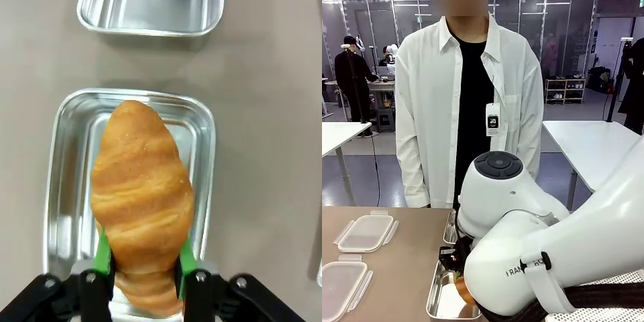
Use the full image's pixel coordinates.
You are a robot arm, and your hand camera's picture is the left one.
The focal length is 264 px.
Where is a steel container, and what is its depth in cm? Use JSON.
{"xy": [63, 191], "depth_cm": 22.1}
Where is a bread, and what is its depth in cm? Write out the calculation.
Position in the image: (139, 191)
Opposite edges: (91, 208), (193, 208)
Apparent span = 193 - 91 = 102 px
Actual span: about 4.7 cm
Distance from the camera = focal length * actual span / apparent span = 264 * 4.7 / 102 = 12.2 cm
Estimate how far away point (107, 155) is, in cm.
11.8
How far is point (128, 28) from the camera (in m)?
0.245
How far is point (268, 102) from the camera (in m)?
0.232
